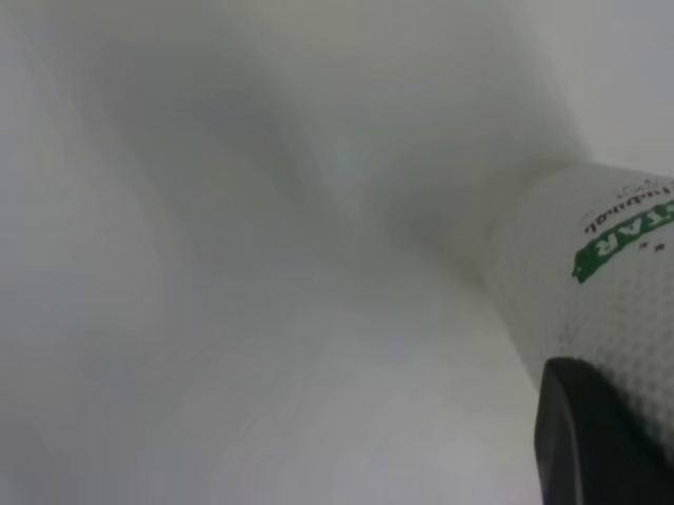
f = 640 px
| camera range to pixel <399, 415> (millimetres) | 246 |
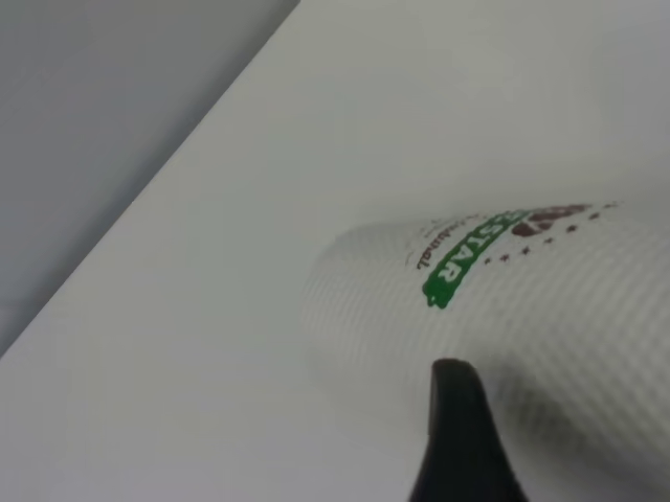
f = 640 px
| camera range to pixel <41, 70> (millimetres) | 321 |
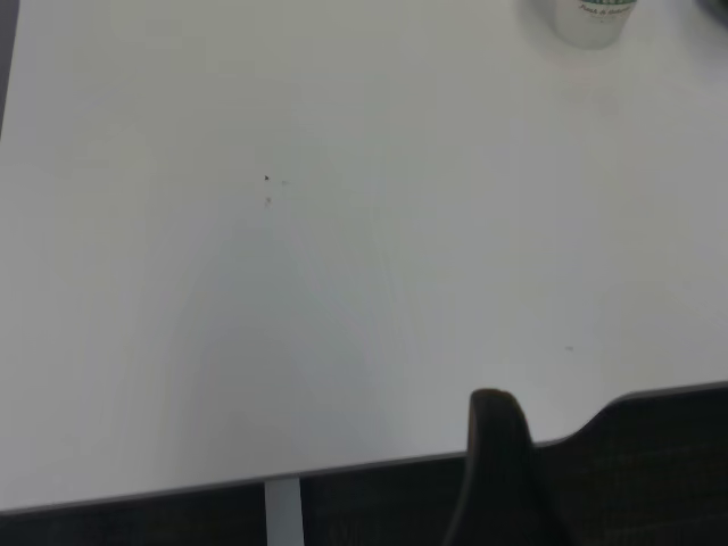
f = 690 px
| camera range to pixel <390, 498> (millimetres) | 1293 |
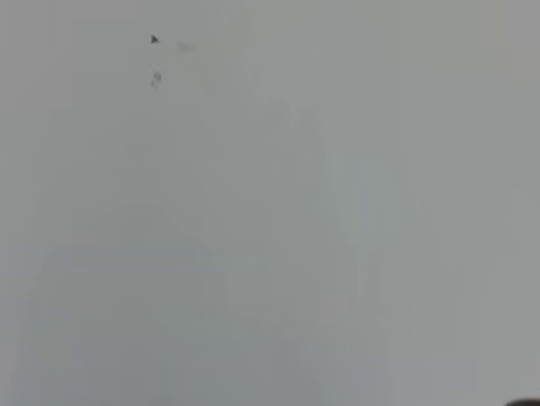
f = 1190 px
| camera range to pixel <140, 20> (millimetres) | 582 |
